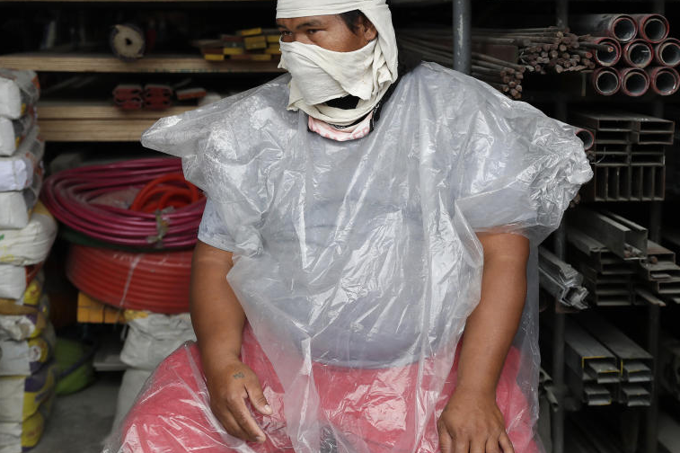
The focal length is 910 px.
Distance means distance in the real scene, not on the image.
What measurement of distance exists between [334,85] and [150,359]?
1.77 meters

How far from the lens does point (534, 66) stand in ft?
8.84

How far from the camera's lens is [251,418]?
2067 millimetres

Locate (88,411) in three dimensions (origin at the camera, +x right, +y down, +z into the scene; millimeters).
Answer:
(-1101, 807, 4005)

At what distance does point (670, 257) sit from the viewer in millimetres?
2710

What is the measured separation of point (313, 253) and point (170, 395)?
482mm

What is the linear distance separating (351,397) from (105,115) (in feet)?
7.91

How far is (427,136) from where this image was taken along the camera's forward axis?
7.44 feet

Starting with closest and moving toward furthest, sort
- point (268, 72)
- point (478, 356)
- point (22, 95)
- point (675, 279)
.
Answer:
point (478, 356)
point (675, 279)
point (22, 95)
point (268, 72)

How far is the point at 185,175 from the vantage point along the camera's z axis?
2.49m

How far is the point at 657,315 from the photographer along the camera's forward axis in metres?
3.03

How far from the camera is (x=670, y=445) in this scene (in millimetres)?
3074

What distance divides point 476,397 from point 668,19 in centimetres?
246

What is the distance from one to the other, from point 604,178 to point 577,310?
41 cm

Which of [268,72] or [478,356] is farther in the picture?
[268,72]

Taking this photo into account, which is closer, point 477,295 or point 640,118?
point 477,295

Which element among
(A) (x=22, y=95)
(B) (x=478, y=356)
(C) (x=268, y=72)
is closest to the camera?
(B) (x=478, y=356)

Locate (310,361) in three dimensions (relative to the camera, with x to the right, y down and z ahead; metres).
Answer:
(-0.07, 0.31, 2.13)

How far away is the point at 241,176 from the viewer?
2340mm

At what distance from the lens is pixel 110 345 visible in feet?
14.0

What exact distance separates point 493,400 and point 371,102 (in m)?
0.82

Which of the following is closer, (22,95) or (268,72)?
(22,95)

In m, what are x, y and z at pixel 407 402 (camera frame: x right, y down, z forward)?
(0.15, 0.40, 2.10)
